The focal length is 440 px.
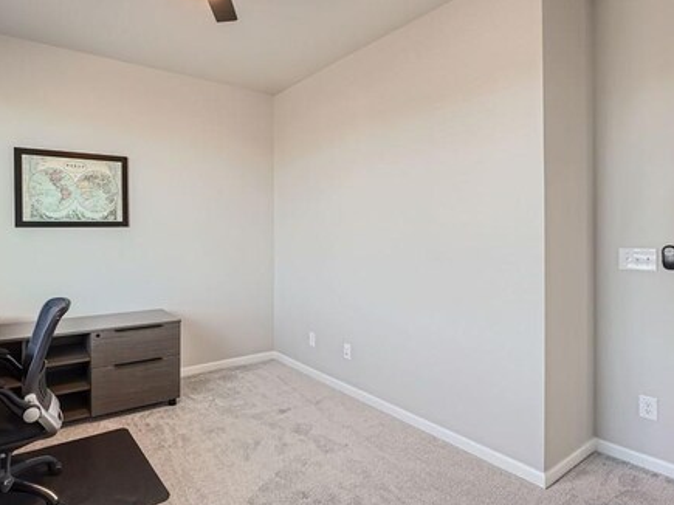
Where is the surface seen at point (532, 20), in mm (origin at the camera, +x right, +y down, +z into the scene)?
(984, -1188, 2305)

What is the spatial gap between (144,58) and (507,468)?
370 cm

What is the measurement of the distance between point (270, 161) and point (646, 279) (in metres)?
3.08

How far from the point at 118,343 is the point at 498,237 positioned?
254 centimetres

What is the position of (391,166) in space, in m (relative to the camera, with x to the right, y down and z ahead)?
(0.36, -0.61, 3.10)

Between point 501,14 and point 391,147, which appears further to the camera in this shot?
point 391,147

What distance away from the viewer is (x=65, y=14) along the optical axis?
8.41 feet

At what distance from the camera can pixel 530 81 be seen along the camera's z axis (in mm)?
2328

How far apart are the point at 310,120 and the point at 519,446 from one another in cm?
284

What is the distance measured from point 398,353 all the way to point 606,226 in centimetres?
146

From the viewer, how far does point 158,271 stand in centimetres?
361

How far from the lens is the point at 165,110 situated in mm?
3573

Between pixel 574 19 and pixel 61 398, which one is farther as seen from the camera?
pixel 61 398

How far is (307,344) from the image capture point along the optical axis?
3963 mm

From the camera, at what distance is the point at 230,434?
277cm

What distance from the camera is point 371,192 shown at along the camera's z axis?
3265 mm

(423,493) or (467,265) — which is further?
(467,265)

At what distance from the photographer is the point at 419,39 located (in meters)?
2.85

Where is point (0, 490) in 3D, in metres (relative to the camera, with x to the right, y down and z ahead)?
(-1.54, 1.09, 1.91)

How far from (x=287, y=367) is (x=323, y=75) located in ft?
8.65

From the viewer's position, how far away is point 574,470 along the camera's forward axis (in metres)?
2.54
